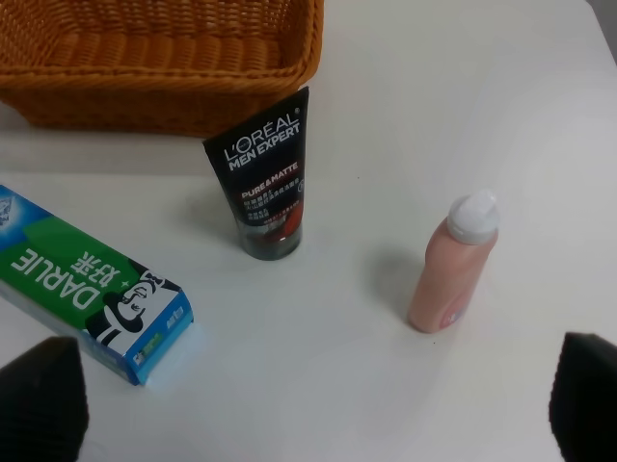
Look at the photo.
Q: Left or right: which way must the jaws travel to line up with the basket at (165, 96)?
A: left
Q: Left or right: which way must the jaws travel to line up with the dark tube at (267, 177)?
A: left
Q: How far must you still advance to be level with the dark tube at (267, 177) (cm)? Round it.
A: 27 centimetres
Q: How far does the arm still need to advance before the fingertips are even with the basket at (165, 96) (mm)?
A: 364 millimetres
